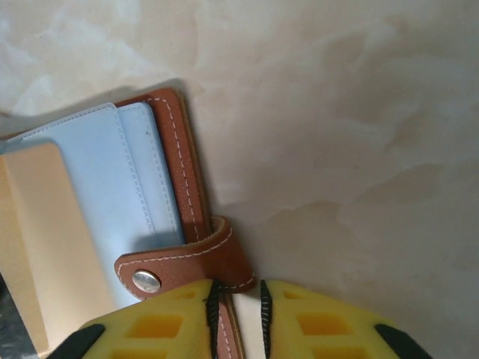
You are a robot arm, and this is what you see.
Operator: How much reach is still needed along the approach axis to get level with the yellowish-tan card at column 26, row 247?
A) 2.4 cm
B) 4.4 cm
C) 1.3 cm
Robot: A) 2.4 cm
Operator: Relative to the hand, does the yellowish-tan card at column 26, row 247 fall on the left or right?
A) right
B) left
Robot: B) left
